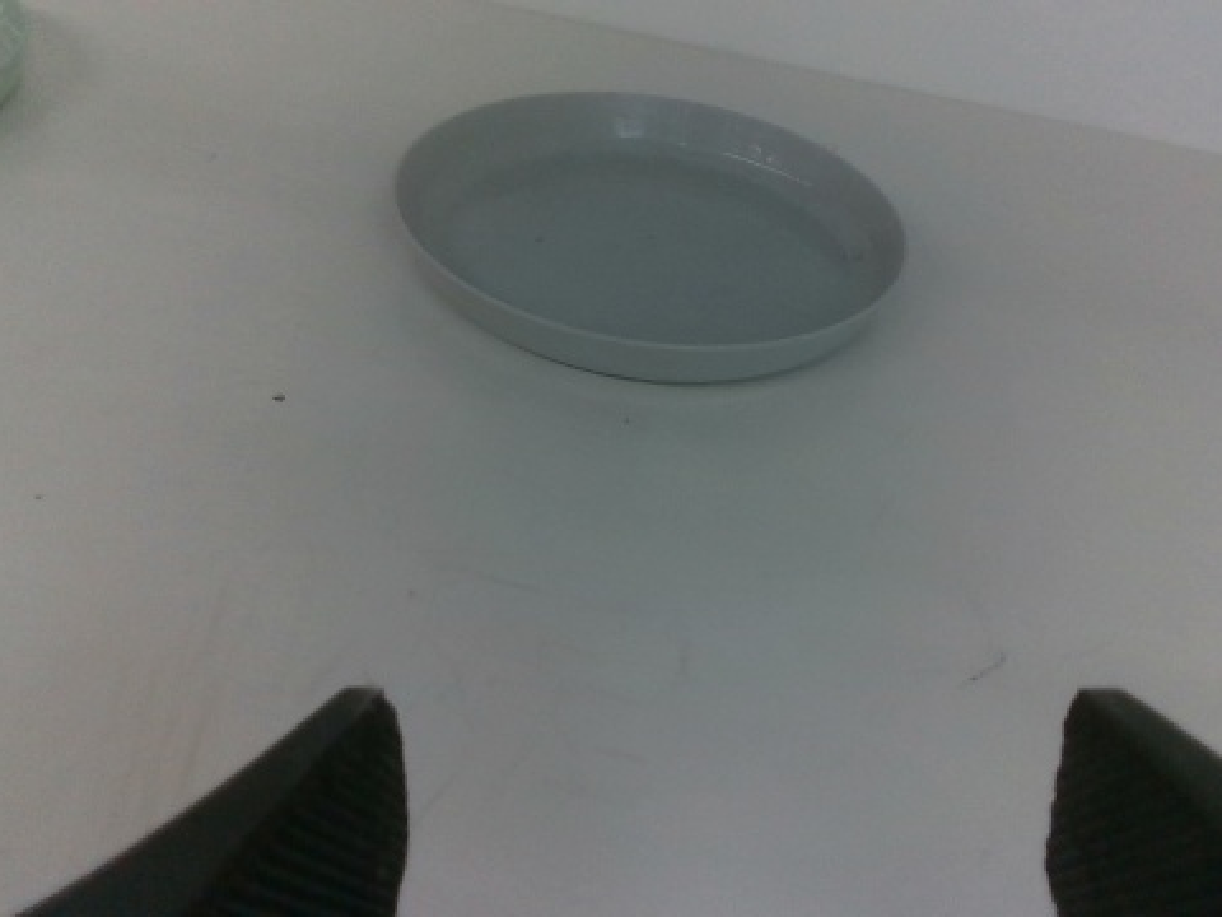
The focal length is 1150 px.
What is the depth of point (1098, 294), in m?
0.45
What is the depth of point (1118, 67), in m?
0.57
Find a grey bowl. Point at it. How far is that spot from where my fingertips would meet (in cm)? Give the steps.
Where the fingertips would meet: pixel (731, 775), depth ~ 11.9 cm
Grey bowl: pixel (658, 240), depth ~ 43.4 cm
Ahead = object depth - fingertip depth = 43.4 - 11.9 = 31.5 cm
Right of the fingertips ~ -0.8 cm
Down from the fingertips ~ -11.6 cm
Distance = sqrt(ahead**2 + right**2 + down**2) = sqrt(31.5**2 + (-0.8)**2 + (-11.6)**2) = 33.6 cm
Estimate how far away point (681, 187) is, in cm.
46.9
